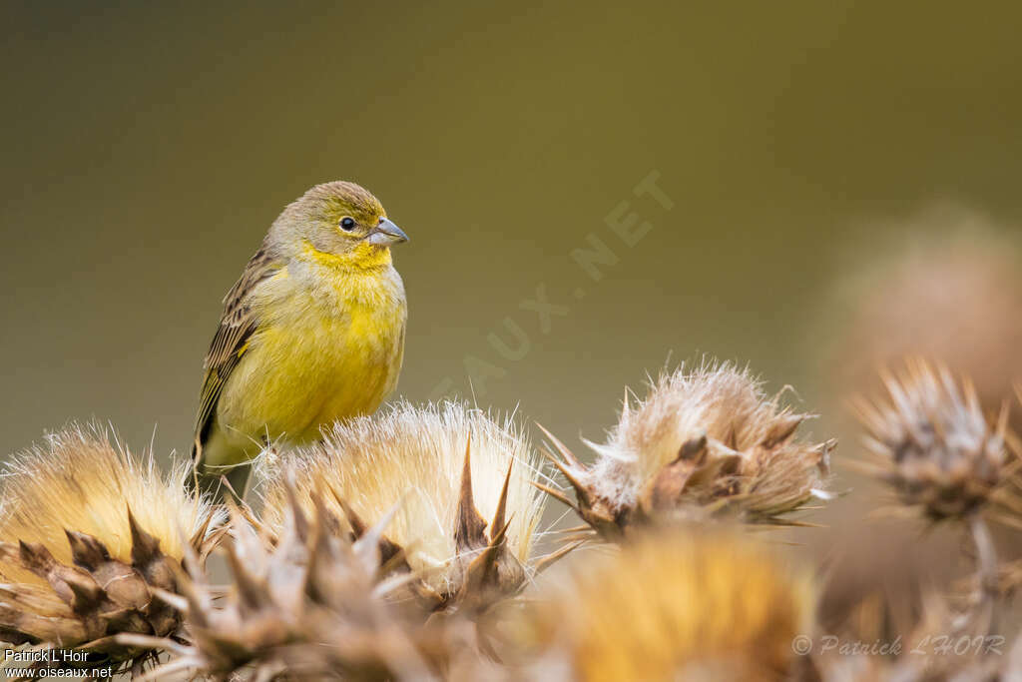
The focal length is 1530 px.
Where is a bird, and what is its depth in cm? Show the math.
Location: (302, 335)
Edge pixels: (214, 497), (376, 200)
Span in pixels = √((376 - 214)² + (497 - 200)²) = 338 px
Physical span ≈ 9.8 cm
Distance from the camera = focal length · physical span / span in pixels = 1530 · 9.8 / 338 = 44.4 cm
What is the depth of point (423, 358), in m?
0.59
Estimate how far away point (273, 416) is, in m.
0.43
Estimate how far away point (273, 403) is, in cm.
43.3
